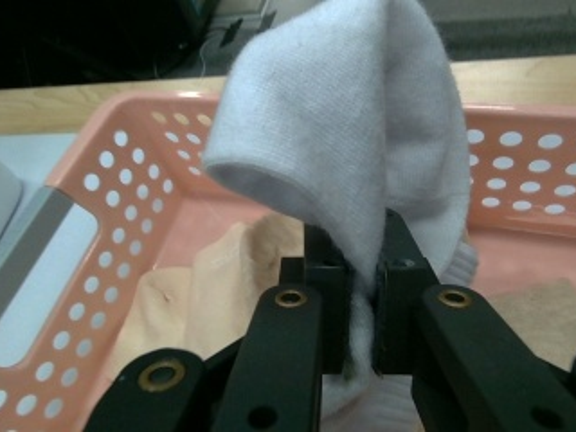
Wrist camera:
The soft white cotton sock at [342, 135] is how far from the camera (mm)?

74

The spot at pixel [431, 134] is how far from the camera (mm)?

93

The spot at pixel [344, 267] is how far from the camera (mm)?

80

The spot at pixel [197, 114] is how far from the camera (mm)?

211

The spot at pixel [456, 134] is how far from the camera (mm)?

103

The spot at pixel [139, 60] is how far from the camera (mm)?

1438

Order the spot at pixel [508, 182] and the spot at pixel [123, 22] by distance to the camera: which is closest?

spot at pixel [508, 182]

